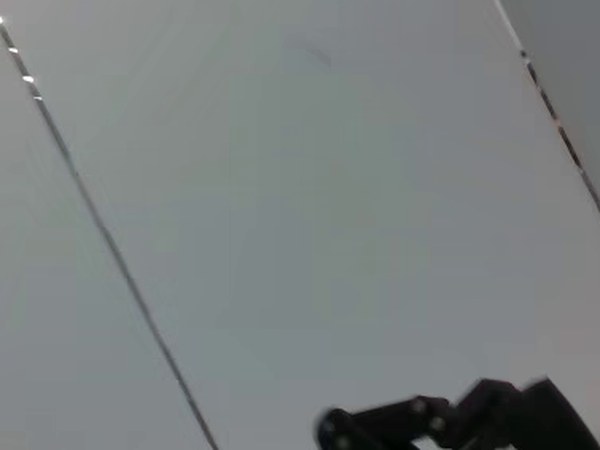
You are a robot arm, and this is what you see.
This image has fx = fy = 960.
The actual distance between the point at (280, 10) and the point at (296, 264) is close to 215 mm.
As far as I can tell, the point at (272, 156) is 808 mm from the camera.
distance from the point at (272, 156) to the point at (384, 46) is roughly 135 mm
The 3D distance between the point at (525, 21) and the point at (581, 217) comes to 177 mm.
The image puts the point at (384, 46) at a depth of 825 mm.
